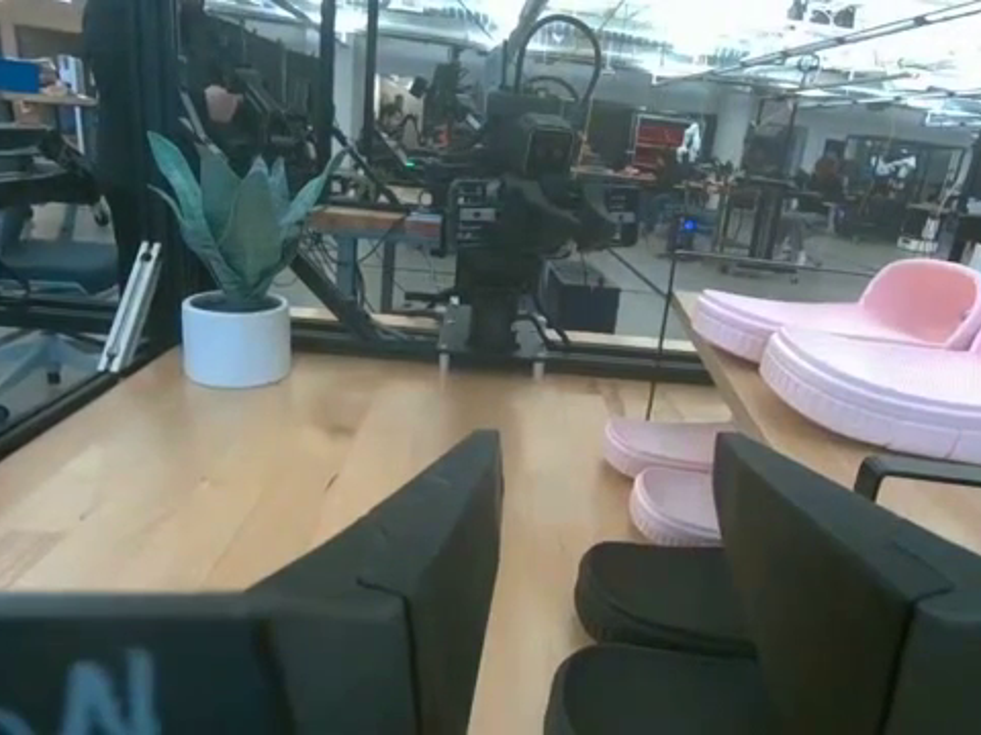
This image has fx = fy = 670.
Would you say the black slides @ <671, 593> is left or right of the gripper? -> Right
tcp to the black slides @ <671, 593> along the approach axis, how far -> Around 20.8 centimeters
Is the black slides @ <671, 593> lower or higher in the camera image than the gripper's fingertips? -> Lower
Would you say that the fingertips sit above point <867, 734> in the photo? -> Yes
